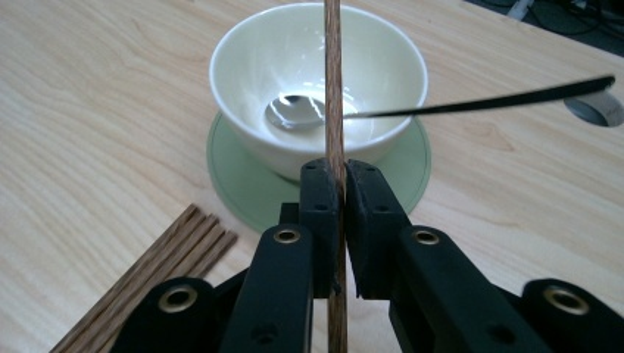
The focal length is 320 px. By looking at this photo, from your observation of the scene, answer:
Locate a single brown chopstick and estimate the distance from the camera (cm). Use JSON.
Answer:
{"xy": [333, 72], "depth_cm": 12.2}

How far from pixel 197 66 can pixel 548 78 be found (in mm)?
311

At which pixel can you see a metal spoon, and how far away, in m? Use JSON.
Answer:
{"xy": [295, 112], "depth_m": 0.232}

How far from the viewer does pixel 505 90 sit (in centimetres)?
27.5

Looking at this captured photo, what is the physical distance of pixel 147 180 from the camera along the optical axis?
8.51 inches

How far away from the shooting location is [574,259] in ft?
0.646

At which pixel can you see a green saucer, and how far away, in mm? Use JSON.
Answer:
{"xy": [246, 193], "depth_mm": 209}

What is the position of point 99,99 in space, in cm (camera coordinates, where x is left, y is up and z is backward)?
(16.9, 6.1, -25.4)

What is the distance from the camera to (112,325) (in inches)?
6.49

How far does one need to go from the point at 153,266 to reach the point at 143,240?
2.3 centimetres

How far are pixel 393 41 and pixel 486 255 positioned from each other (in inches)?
5.71

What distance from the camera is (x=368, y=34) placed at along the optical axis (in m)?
0.210

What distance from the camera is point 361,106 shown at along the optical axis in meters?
0.232

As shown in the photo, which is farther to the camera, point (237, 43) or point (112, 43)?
point (112, 43)

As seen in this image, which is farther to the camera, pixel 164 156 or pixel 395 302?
pixel 164 156

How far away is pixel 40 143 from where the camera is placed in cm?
22.9

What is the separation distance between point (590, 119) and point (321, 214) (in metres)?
0.300

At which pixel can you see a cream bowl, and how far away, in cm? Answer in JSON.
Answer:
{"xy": [243, 66], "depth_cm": 20.7}

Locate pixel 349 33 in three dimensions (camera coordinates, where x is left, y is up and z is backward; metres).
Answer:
(-0.026, 0.097, -0.216)

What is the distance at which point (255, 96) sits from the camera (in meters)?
0.225

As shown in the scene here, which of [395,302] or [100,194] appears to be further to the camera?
[100,194]
